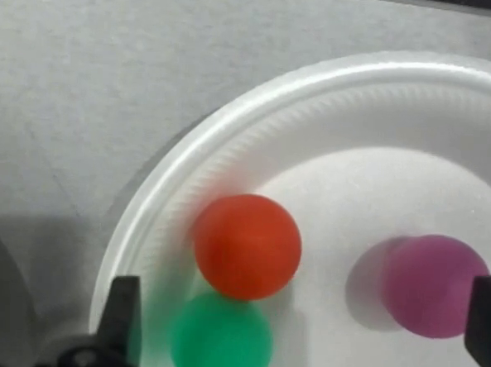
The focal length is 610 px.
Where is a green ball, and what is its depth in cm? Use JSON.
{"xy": [223, 345], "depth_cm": 23.4}
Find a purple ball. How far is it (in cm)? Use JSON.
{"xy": [433, 284], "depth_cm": 23.0}
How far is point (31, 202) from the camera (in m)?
0.248
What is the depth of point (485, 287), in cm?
15.0
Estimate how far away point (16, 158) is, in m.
0.243
